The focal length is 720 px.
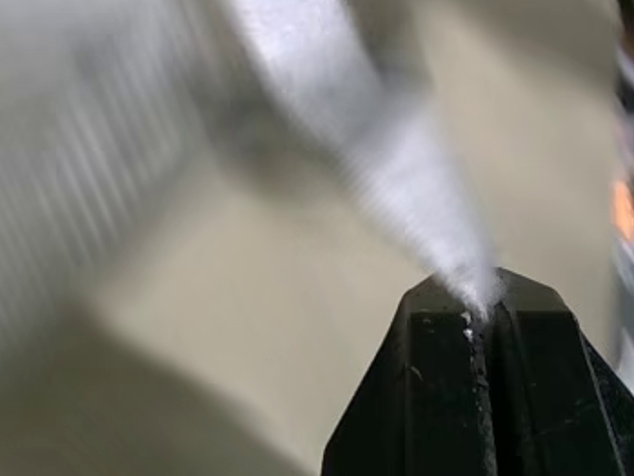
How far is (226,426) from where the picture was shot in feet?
0.37

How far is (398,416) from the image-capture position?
0.216 feet

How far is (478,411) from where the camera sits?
0.07 metres

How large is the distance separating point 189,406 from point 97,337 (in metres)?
0.02

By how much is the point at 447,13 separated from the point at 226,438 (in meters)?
0.15

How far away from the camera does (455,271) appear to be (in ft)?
0.28

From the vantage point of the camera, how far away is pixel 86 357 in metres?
0.10

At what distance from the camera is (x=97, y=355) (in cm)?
10.3

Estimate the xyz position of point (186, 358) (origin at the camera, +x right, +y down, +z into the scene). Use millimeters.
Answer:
(-20, 18, 113)

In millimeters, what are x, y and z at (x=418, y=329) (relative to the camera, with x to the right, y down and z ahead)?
(11, 10, 74)

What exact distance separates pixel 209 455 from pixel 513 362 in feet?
0.19

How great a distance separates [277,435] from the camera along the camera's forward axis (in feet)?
0.38

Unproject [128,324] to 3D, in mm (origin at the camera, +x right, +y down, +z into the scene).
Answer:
(-26, 12, 104)

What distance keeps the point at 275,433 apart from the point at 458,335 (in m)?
0.05

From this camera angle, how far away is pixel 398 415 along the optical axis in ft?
0.22

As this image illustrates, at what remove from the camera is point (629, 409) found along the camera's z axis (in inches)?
2.61
